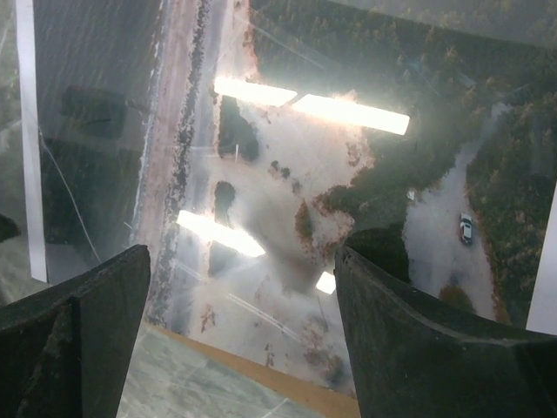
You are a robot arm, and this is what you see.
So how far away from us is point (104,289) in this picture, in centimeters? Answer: approximately 10.2 centimeters
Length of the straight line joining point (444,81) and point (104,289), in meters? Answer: approximately 0.126 meters
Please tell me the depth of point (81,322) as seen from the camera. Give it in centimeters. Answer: approximately 8.9 centimeters
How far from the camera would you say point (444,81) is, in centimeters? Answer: approximately 13.0 centimeters
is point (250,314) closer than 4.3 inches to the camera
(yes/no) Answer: no
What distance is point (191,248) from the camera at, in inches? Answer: approximately 7.4 inches
